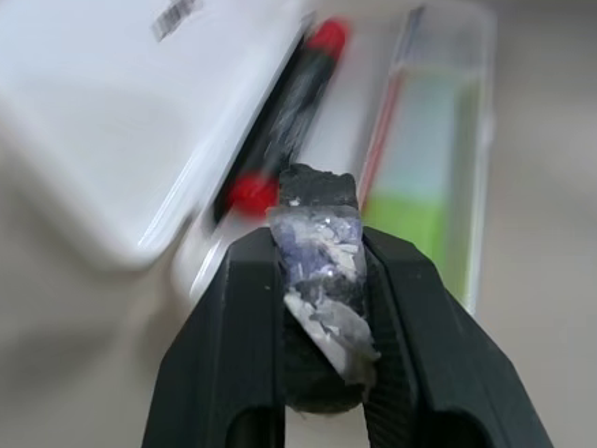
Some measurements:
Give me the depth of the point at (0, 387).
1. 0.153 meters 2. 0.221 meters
1. 0.153 meters
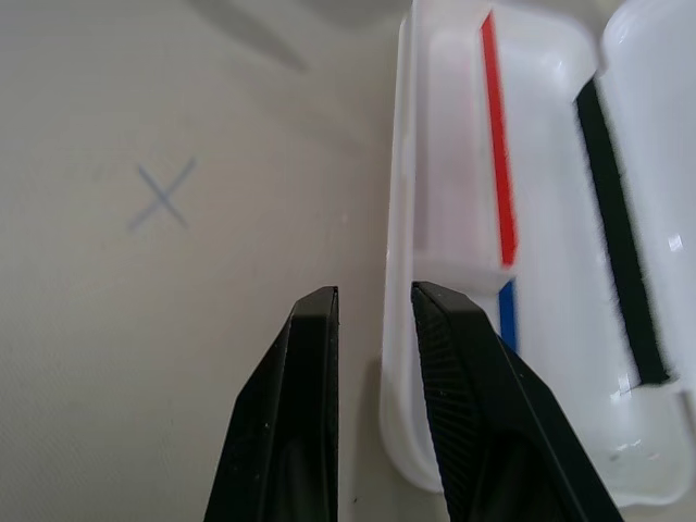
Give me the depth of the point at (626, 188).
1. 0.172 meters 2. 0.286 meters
1. 0.172 meters
